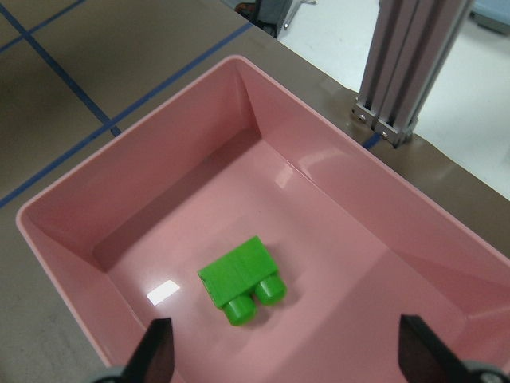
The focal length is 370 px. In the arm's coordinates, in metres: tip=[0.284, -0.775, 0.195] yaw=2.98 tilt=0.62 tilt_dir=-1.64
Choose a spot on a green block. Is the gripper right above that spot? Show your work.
Green block: pixel (245, 271)
Spot straight below the gripper: (287, 360)
Error right in the picture ≈ -0.032 m
Error up in the picture ≈ 0.068 m
Picture right, in the arm's axes = (cos(yaw), sin(yaw)) = (cos(2.98), sin(2.98)) = (-0.987, 0.161)
Picture up, in the arm's axes = (-sin(yaw), cos(yaw)) = (-0.161, -0.987)
Move = error right * picture right + error up * picture up = -0.032 * (-0.987, 0.161) + 0.068 * (-0.161, -0.987) = (0.021, -0.072) m
New position = tip + move = (0.284, -0.775) + (0.021, -0.072) = (0.305, -0.847) m
Distance to move = sqrt(0.021^2 + (-0.072)^2) = 0.075 m
Lined up (within 0.02 m)? 0.075 >= 0.02, so no
